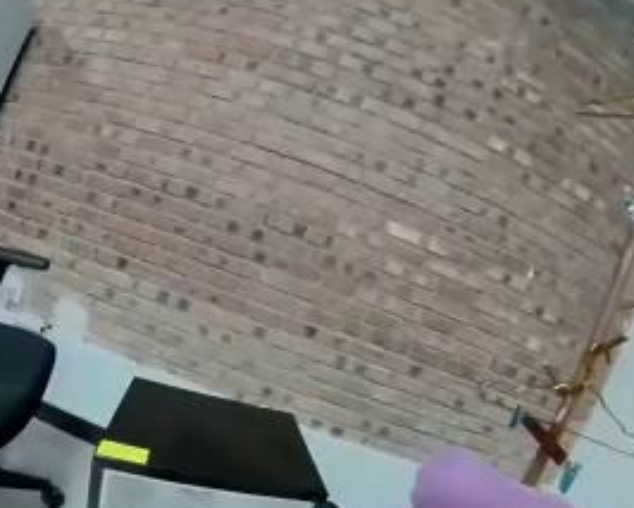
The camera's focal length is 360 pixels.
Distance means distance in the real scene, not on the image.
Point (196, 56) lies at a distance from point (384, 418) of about 1.39 meters.
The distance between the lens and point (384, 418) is 1.12 meters.
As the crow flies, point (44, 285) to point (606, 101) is 2.20 meters.
